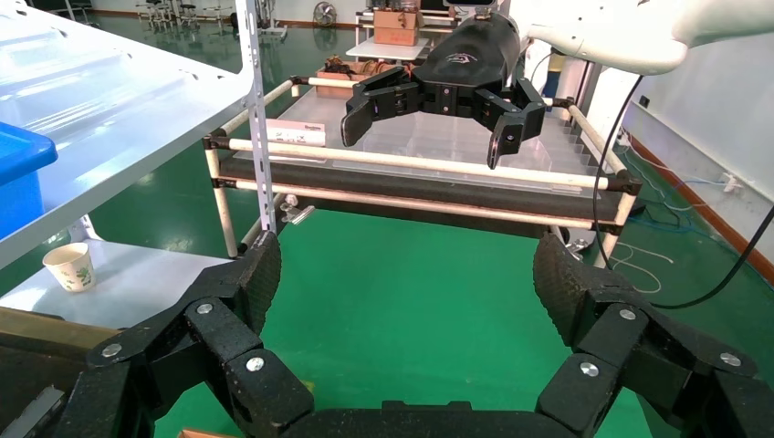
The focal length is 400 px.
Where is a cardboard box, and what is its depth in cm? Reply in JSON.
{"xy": [396, 25], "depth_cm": 302.4}
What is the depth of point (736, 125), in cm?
204.1
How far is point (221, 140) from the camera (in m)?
0.97
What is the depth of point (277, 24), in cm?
472.2
